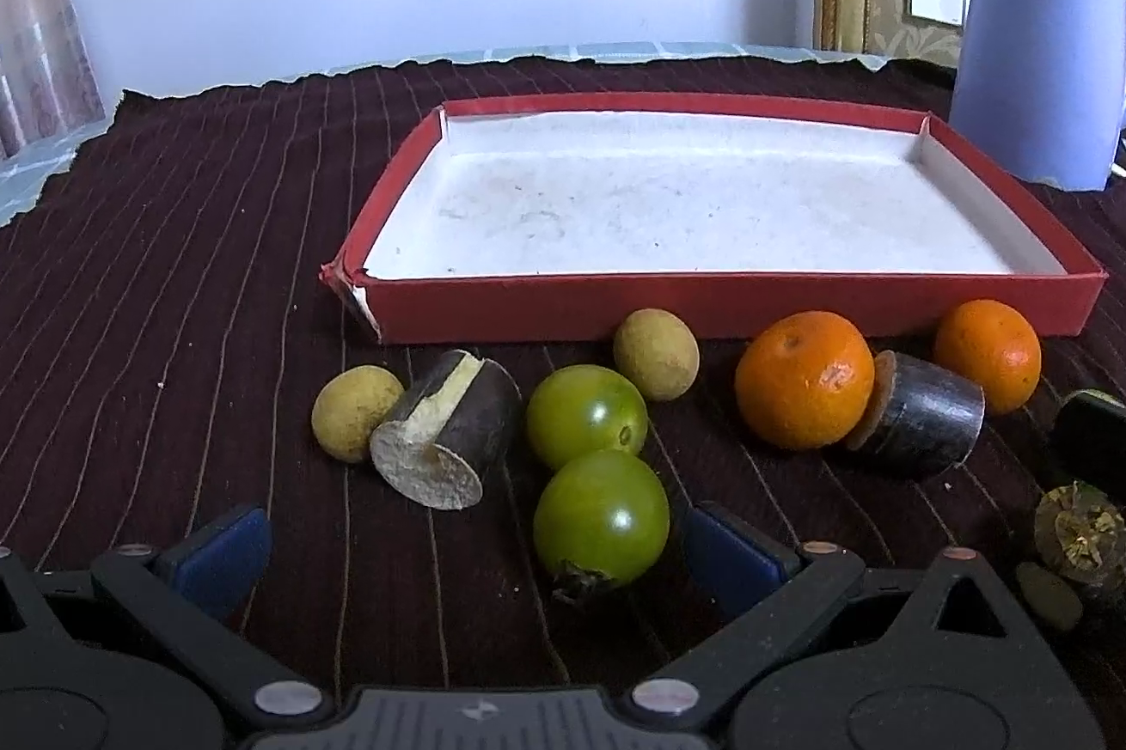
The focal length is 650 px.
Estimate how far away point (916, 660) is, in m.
0.056
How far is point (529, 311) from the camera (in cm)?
21.5
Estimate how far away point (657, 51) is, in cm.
59.7
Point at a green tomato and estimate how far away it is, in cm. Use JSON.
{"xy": [582, 408], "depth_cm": 16.8}
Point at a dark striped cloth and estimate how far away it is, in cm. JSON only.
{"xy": [129, 366], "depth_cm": 24.7}
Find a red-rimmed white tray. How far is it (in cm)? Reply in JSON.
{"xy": [516, 218], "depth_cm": 30.6}
